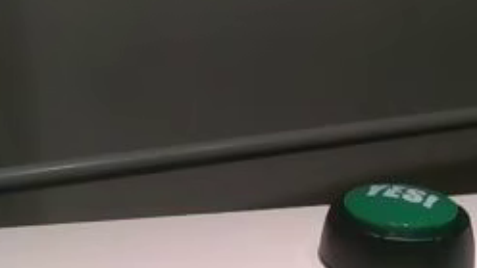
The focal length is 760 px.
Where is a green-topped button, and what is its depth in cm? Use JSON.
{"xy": [393, 236], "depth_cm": 38.8}
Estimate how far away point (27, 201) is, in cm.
86.4
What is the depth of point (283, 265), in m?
0.421
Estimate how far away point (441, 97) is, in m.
1.027
